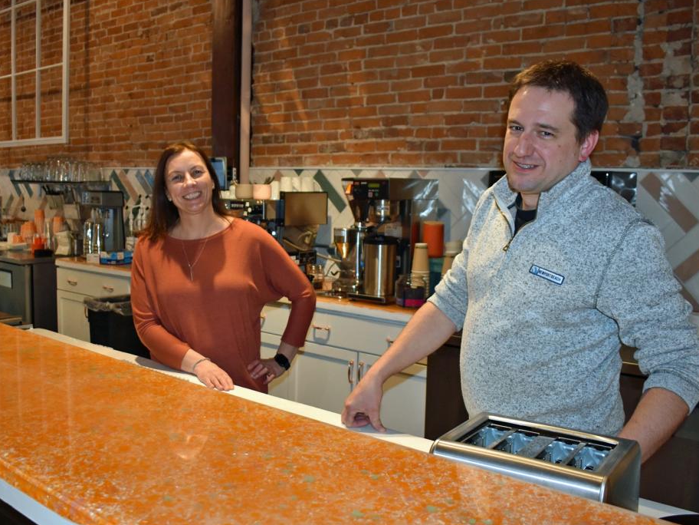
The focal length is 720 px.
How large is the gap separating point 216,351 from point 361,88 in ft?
8.63

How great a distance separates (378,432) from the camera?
1667mm

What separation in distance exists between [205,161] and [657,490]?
2134 mm

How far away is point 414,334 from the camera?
1.97 metres

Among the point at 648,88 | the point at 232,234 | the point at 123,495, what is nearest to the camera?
the point at 123,495

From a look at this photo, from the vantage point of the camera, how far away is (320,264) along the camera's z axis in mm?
5021

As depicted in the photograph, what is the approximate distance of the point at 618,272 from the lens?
162cm

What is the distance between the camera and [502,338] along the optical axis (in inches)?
69.9

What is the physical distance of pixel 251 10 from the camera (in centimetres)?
531

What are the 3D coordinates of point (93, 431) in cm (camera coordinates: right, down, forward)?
(-45, 30, 125)

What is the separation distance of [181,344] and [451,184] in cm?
231

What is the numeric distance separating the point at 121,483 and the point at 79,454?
0.48 ft

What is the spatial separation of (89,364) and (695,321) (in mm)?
2768

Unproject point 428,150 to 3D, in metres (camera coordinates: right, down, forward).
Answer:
(0.47, -0.67, 4.40)

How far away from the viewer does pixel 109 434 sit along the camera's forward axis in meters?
1.24

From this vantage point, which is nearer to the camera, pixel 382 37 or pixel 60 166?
pixel 382 37

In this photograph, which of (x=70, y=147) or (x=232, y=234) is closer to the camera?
(x=232, y=234)

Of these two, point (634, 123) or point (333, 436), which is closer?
point (333, 436)

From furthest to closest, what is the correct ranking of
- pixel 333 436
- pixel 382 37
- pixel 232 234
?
pixel 382 37, pixel 232 234, pixel 333 436

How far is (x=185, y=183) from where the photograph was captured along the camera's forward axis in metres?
2.63

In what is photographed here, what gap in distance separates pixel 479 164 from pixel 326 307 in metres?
1.19

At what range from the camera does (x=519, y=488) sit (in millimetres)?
1099

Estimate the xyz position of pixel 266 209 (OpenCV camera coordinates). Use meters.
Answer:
(-0.55, -0.34, 4.73)
